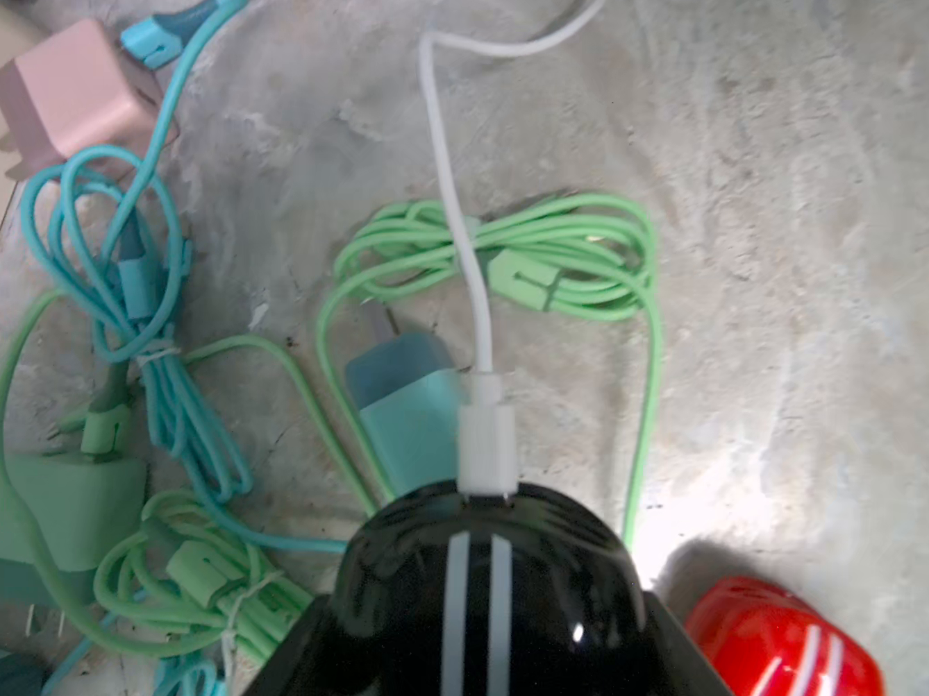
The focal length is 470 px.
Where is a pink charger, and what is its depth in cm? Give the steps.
Position in the image: (78, 96)
Opposite edges: (64, 30), (87, 145)
Size in pixels = sqrt((87 - 64)^2 + (145 - 30)^2) = 117 px
Real size ≈ 4.0 cm
Distance = focal length * real size / size in pixels = 470 * 4.0 / 117 = 16.1 cm
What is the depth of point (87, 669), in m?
0.183
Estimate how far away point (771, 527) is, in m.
0.160
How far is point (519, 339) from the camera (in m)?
0.171
